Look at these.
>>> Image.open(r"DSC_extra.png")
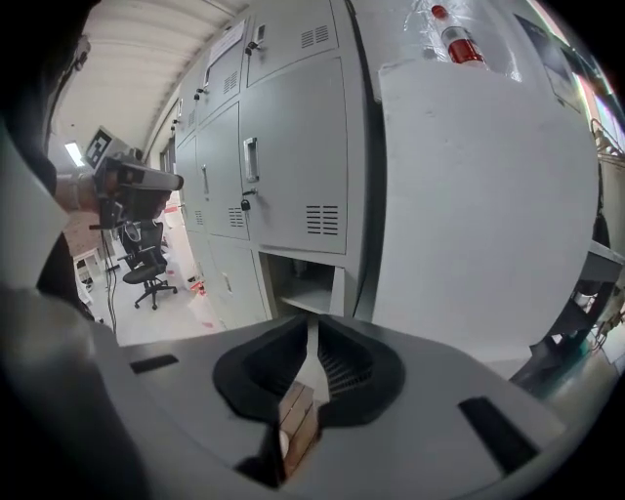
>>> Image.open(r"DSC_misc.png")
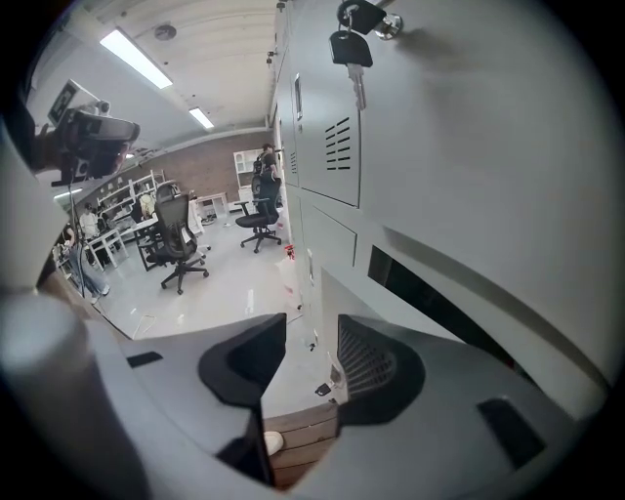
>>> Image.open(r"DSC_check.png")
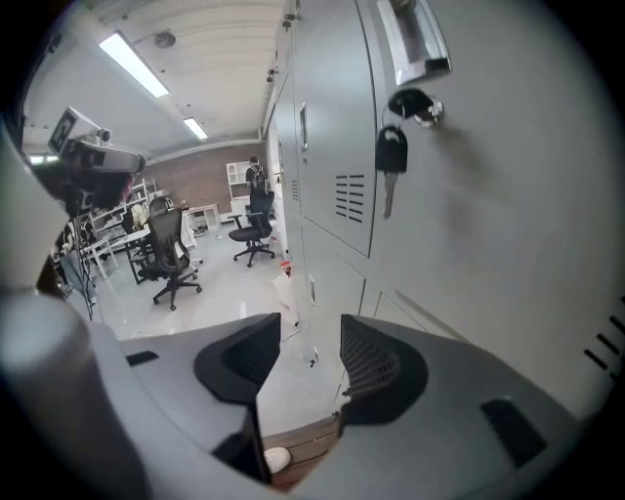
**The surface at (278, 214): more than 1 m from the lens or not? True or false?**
True

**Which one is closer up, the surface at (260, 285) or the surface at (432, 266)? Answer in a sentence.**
It's the surface at (432, 266).

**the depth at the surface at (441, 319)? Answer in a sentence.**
The depth is 0.087 m.

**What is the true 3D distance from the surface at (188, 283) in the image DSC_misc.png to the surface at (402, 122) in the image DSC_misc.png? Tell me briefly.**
2.199 m or so.

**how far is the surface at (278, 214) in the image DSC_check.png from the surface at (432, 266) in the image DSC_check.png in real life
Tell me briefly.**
About 1.930 m.

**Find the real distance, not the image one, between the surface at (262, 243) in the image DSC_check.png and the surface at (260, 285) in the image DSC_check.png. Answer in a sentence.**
They're about 0.975 m apart.

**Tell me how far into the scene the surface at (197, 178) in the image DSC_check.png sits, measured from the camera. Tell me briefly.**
Maybe 3.562 m.

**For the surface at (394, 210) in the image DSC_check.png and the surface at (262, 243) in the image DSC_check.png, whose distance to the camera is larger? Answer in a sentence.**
The surface at (262, 243) in the image DSC_check.png, it's more distant.

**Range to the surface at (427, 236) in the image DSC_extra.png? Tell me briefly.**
Maybe 0.175 m.

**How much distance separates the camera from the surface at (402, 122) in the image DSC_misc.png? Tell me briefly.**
0.065 m, roughly.

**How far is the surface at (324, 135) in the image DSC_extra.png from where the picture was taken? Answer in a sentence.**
The depth is 0.240 m.

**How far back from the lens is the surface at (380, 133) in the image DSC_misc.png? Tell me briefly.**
Estimated at 0.084 m.

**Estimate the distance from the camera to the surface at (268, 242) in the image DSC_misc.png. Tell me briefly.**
2.323 m from the camera.

